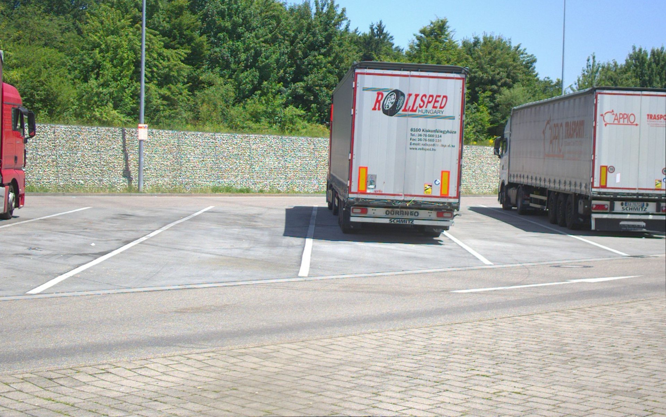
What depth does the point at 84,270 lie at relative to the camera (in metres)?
18.5

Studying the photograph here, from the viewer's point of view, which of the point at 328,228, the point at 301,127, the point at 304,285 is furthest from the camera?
the point at 301,127

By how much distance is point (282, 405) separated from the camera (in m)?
7.42

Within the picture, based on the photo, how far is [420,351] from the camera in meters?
9.76

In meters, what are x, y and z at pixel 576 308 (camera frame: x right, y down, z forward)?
(2.93, 1.24, 14.20)

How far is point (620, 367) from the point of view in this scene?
9.25 m

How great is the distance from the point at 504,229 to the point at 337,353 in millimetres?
24043

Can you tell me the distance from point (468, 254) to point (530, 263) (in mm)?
1699

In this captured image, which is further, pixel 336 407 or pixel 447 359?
pixel 447 359

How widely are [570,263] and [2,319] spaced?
13593mm

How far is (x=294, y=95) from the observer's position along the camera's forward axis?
58.5 metres

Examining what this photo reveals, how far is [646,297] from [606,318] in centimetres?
372

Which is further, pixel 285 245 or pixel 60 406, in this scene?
pixel 285 245

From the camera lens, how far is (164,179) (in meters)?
49.1

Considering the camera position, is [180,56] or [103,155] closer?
[103,155]

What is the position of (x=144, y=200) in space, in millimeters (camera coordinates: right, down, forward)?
(-6453, -120, 41197)

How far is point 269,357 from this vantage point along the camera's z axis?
9.07m

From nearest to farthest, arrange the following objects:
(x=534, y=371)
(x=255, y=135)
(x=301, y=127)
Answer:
1. (x=534, y=371)
2. (x=255, y=135)
3. (x=301, y=127)

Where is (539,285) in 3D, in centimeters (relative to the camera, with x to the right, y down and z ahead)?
(312, 120, 1779)

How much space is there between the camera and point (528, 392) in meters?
8.11

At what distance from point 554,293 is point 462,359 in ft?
23.8

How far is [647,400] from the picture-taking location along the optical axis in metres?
7.90

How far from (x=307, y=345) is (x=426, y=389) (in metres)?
1.81
